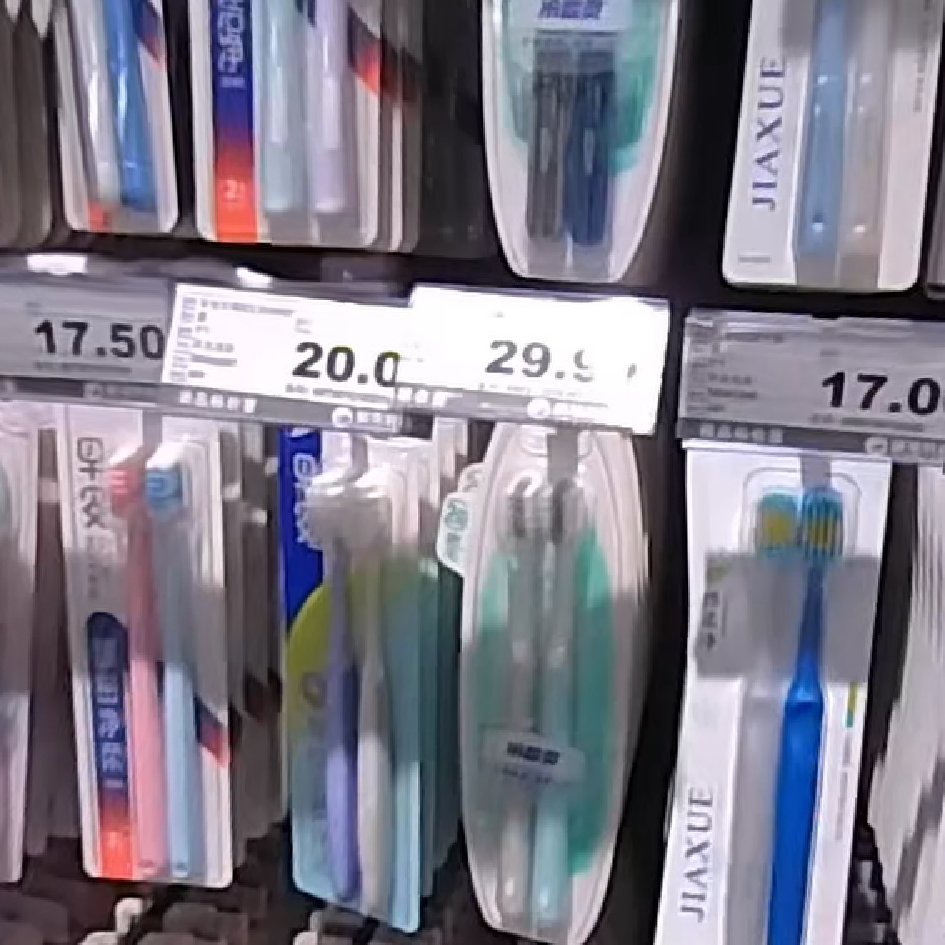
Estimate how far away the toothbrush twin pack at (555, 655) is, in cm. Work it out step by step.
Edge pixels: (568, 427), (542, 944)
Physical size ≈ 20.2 cm
Size in the image = √((568 − 542)² + (944 − 427)²) = 518 px
Focal length ≈ 1160 px
Depth = focal length × physical size / size in the image = 1160 × 20.2 / 518 = 45.2 cm
